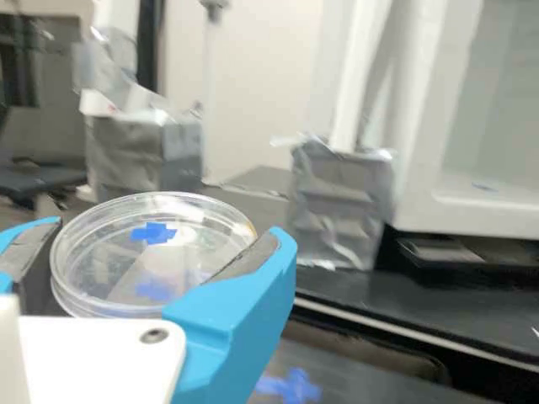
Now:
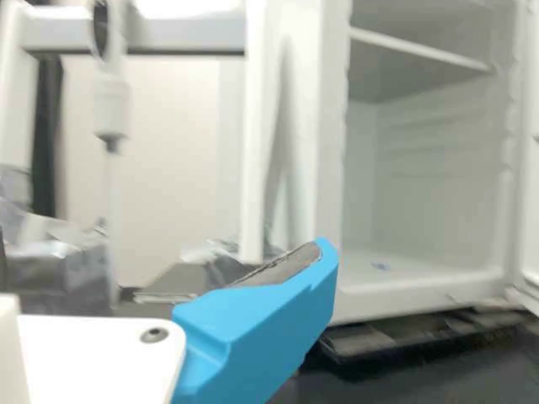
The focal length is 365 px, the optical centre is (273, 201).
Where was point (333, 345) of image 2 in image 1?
[415, 249]
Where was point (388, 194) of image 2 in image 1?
[507, 113]
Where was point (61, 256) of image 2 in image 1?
[161, 124]
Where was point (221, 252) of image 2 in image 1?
[311, 138]
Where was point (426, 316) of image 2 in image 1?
[525, 246]
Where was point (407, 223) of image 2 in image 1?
[523, 148]
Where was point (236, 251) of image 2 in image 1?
[326, 142]
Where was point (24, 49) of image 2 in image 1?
out of view
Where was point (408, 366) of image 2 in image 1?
[493, 287]
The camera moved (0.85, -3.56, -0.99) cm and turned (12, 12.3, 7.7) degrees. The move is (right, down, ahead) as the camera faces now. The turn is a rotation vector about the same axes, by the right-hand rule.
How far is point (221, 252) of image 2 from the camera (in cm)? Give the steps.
Match in image 1: (311, 138)
Lens distortion: small
With the camera's turn undone = (311, 138) rotated by (-12, -12.3, -7.7) degrees = (229, 216)
Parallax in y = 216 - 252 = -36 px
Pixels from centre = 216 - 201 = 15 px
Depth = (focal length × move down - pixels from centre × move ahead) / parallax = (365 × (-3.56) - 15 × (-0.99)) / (-36) = (-1299.4 - (-14.85)) / (-36) = -1284.55 / (-36) = 35.7 cm
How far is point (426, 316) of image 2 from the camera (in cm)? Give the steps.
Match in image 1: (525, 246)
Lens distortion: small
With the camera's turn undone = (525, 246) rotated by (-12, -12.3, -7.7) degrees = (438, 290)
Parallax in y = 290 - 316 = -26 px
Pixels from centre = 290 - 201 = 89 px
Depth = (focal length × move down - pixels from centre × move ahead) / parallax = (365 × (-3.56) - 89 × (-0.99)) / (-26) = (-1299.4 - (-88.11)) / (-26) = -1211.29 / (-26) = 46.6 cm
